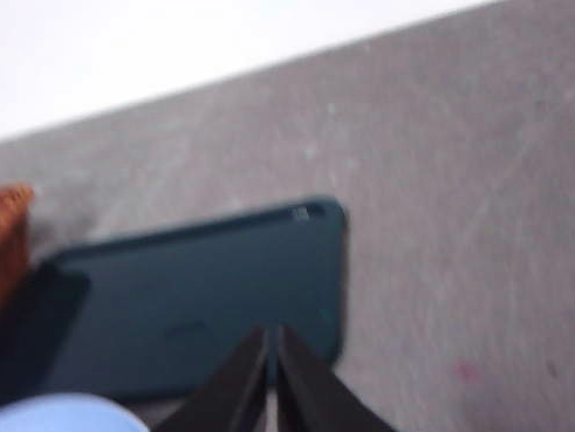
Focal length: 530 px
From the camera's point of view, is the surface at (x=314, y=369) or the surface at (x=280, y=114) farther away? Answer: surface at (x=280, y=114)
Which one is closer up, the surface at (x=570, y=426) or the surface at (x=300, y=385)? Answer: surface at (x=300, y=385)
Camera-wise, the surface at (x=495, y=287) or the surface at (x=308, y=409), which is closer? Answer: surface at (x=308, y=409)
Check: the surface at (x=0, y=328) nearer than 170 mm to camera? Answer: no
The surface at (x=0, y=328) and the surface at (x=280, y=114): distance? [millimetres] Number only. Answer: 348
